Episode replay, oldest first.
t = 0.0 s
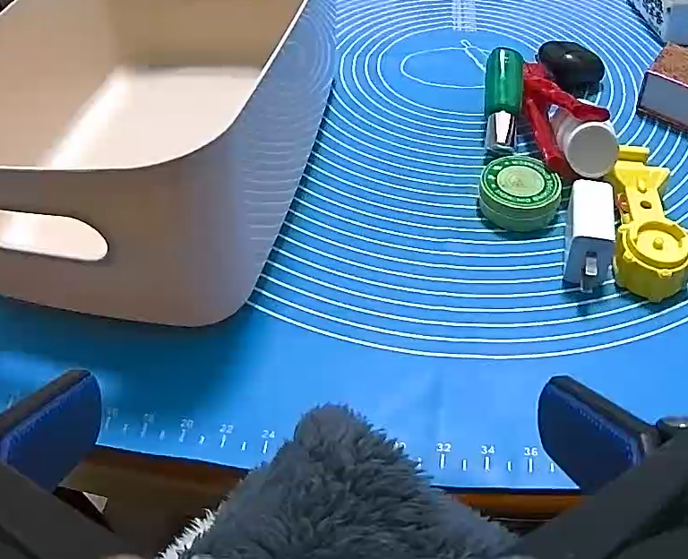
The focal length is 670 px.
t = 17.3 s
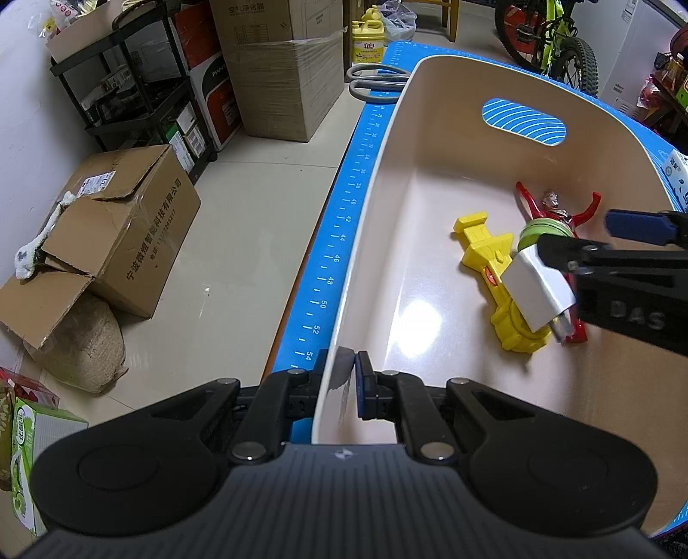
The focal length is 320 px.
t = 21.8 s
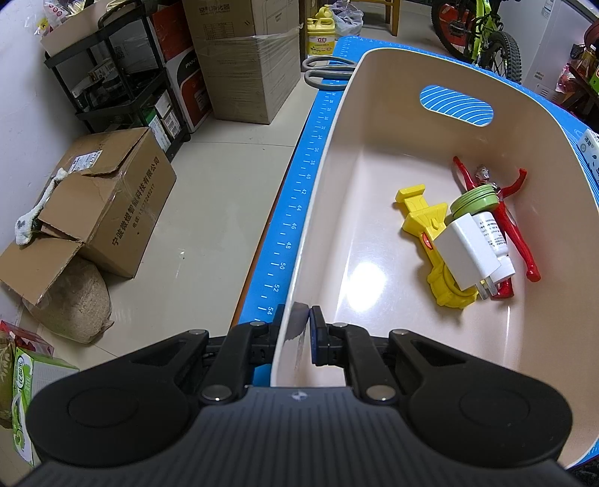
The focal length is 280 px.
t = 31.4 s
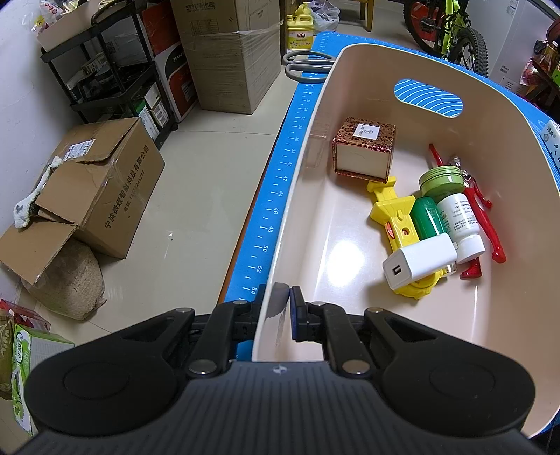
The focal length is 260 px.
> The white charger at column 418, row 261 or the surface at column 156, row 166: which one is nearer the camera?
The white charger at column 418, row 261
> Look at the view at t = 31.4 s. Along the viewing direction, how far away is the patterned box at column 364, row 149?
219 mm
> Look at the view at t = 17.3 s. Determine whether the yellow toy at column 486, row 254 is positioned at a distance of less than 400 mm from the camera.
Yes
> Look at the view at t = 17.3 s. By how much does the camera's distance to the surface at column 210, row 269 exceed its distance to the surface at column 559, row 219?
519 mm
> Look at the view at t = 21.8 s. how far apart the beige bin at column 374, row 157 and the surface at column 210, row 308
555 mm
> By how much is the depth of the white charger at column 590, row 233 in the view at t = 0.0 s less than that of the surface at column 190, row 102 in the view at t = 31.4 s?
634 mm
